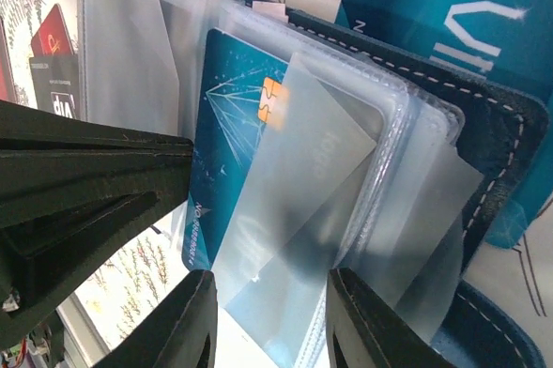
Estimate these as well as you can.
Sweeping across the picture rightward, which of the blue card at (x=242, y=71) or the red VIP card at (x=49, y=41) gets touched last? Return JSON.
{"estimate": "the blue card"}

Someone faces the lens and wants the blue card at (x=242, y=71). Starting from the red VIP card at (x=49, y=41), which way should they reach, their right or left? Return JSON.
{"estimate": "left"}

